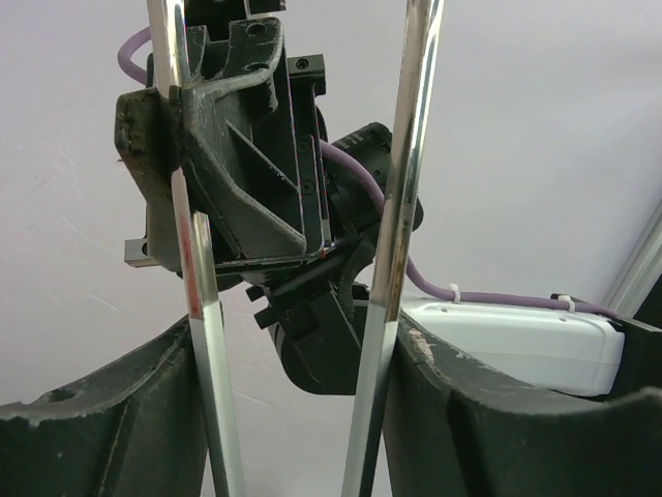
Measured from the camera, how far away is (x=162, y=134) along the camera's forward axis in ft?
0.304

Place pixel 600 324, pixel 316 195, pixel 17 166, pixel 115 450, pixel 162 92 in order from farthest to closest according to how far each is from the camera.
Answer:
pixel 17 166, pixel 600 324, pixel 316 195, pixel 162 92, pixel 115 450

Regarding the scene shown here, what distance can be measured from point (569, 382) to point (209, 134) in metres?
0.317

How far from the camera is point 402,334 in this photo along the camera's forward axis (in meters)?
0.108

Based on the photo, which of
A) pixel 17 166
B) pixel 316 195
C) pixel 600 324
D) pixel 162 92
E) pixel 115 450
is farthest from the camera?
pixel 17 166

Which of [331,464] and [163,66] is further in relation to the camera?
[331,464]

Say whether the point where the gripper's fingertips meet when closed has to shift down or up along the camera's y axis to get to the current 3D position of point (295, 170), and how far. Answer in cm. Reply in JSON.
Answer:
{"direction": "up", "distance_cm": 4.8}

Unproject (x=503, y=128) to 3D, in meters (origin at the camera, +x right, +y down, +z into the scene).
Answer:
(0.240, -0.168, 0.643)

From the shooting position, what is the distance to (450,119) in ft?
2.076

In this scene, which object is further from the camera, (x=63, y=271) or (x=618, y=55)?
(x=618, y=55)

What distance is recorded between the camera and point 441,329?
11.59 inches

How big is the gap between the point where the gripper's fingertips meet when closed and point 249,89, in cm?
7.6

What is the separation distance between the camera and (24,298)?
599 millimetres

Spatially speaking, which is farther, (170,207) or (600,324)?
(600,324)

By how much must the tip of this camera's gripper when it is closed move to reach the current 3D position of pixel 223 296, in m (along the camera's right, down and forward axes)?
(-0.142, 0.050, 0.484)

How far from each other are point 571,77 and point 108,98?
25.42 inches

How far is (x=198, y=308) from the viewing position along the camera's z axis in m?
0.102

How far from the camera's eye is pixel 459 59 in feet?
2.056

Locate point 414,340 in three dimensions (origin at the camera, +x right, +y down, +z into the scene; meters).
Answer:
(0.019, 0.021, 0.104)

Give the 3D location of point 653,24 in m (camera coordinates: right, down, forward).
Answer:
(0.450, -0.314, 0.653)

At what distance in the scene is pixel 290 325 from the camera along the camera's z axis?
24.1 centimetres

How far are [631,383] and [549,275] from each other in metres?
0.375

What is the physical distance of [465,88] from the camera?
63.1cm

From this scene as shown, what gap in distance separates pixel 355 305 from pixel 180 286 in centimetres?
43.2

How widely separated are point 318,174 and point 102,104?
1.767ft

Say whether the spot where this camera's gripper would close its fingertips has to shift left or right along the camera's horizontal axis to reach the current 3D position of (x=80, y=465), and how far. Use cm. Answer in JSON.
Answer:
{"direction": "left", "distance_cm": 1.8}

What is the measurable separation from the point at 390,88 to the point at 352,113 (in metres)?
0.063
